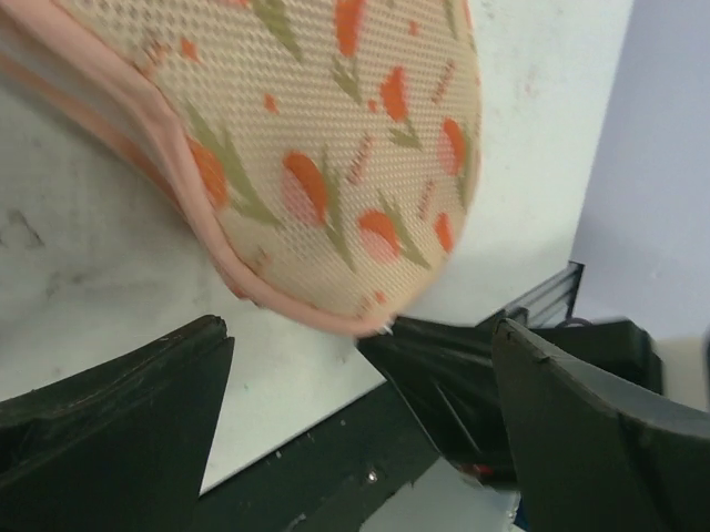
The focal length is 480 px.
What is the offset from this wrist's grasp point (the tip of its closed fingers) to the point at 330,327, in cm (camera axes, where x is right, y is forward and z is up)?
(-1.1, 3.9, -0.5)

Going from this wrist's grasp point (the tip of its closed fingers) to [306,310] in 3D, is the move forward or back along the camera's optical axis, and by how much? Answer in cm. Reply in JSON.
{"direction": "forward", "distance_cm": 2.9}

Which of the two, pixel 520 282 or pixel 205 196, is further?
pixel 520 282

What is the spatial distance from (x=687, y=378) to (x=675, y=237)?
1.635ft

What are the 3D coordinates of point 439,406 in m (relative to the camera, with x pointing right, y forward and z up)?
(0.041, 0.229, -0.068)

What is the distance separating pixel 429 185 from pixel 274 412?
150 millimetres

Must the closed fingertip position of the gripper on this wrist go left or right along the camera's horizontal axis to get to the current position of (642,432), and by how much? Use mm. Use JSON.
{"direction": "right", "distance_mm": 38}

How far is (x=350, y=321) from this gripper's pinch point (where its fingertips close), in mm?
46

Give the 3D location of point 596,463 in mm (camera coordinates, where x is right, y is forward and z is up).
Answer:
(39, 75, -32)

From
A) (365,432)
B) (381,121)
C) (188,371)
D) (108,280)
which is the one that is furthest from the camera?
(365,432)

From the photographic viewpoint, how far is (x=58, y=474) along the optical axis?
72 mm

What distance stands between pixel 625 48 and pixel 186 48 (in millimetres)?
642

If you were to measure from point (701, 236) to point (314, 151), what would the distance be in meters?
0.609

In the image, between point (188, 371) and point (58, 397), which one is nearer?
point (58, 397)

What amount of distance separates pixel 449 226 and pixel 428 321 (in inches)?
2.19

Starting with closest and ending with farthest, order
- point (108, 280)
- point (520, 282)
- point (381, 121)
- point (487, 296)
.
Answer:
point (108, 280)
point (381, 121)
point (487, 296)
point (520, 282)

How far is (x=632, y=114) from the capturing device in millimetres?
604

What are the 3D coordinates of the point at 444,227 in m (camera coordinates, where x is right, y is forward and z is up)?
(0.046, 0.246, 0.020)

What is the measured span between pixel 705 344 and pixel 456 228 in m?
0.124

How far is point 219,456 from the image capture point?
24.5 cm

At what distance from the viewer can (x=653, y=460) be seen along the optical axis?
0.059 meters

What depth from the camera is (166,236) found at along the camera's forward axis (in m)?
0.188

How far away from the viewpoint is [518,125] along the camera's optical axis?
401 millimetres

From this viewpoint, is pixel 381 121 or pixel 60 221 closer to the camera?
pixel 60 221

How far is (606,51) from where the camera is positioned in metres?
0.520

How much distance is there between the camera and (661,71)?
575mm

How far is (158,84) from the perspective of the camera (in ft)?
0.423
